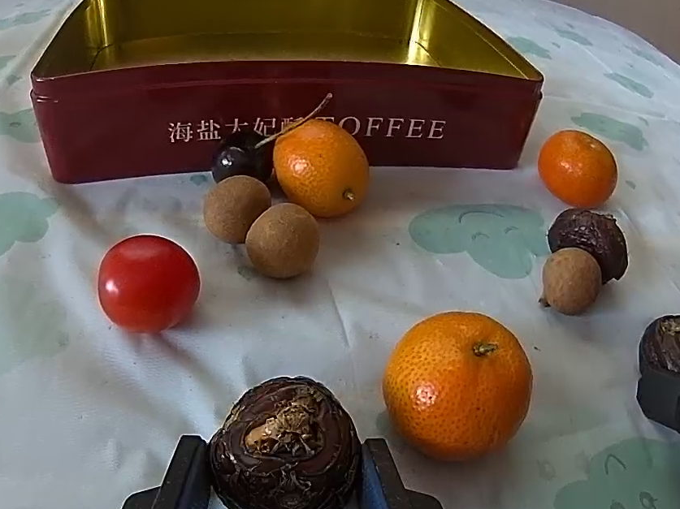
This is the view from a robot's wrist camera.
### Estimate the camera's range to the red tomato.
140 mm

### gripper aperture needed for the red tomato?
31 mm

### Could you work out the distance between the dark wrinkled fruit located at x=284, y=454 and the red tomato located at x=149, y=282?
66 mm

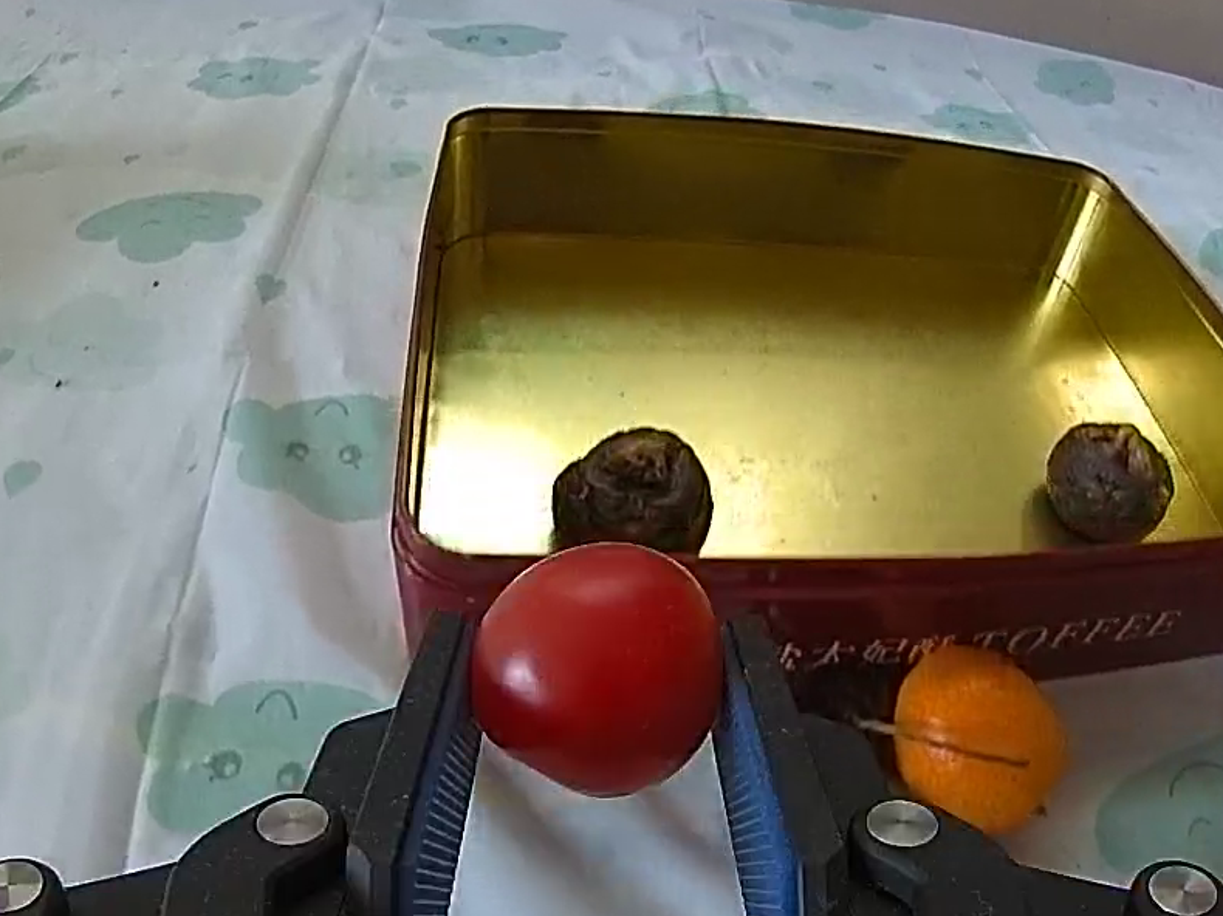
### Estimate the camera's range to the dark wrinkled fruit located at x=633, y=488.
215 mm

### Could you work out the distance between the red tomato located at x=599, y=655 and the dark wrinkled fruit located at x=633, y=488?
112 mm

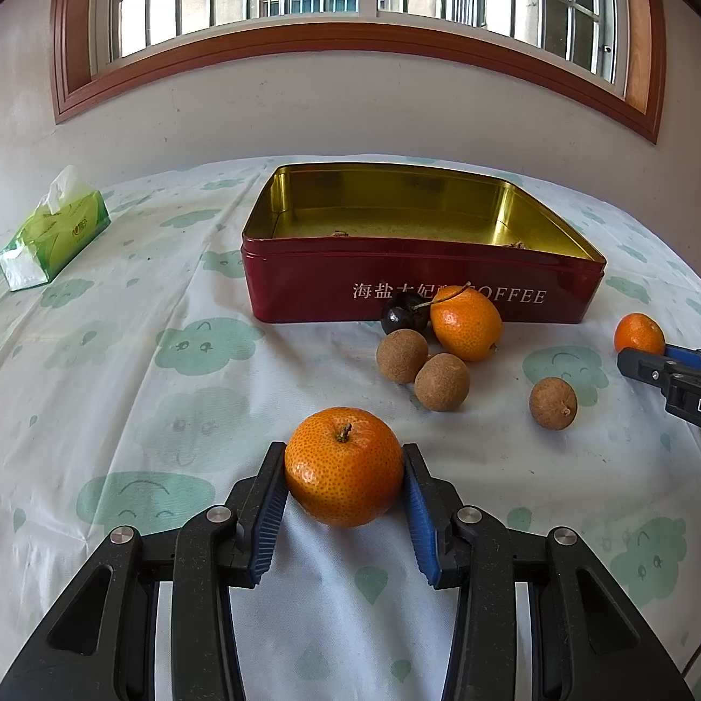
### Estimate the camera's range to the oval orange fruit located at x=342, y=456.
95 mm

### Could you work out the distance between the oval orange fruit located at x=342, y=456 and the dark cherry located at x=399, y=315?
88 mm

